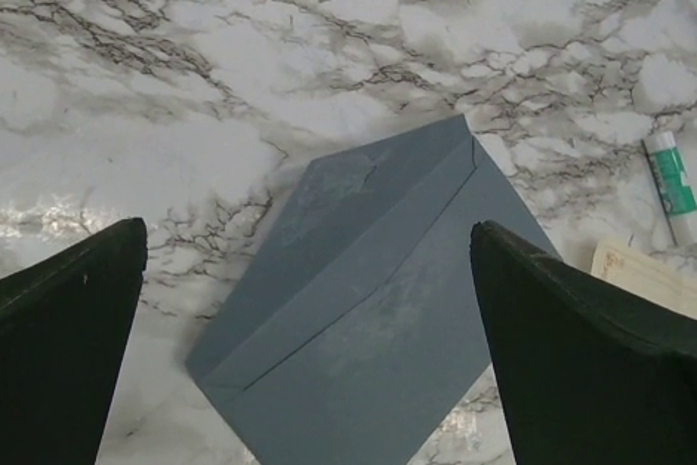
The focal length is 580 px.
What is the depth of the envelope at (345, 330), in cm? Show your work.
True span ≈ 22.0 cm
Endpoints: (249, 448), (488, 156)
Span in the image = √((488 − 249)² + (448 − 156)²) = 377 px
Depth = focal length × true span ÷ span in the image = 580 × 22.0 ÷ 377 = 33.8 cm
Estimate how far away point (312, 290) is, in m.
0.312
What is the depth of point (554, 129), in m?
0.399
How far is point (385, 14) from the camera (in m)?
0.367
